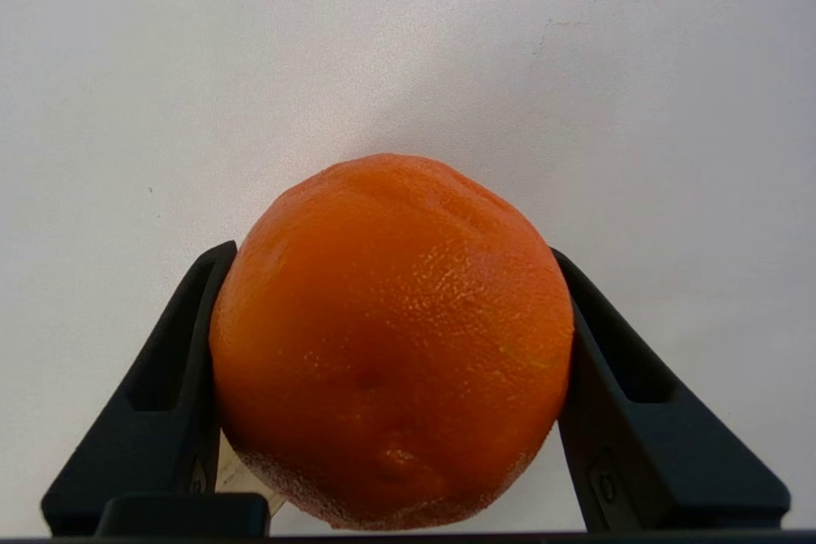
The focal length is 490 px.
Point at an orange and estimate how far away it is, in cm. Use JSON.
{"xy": [394, 327], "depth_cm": 7.1}
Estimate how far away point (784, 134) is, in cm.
13.3
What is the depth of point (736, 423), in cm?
14.9
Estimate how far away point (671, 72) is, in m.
0.131
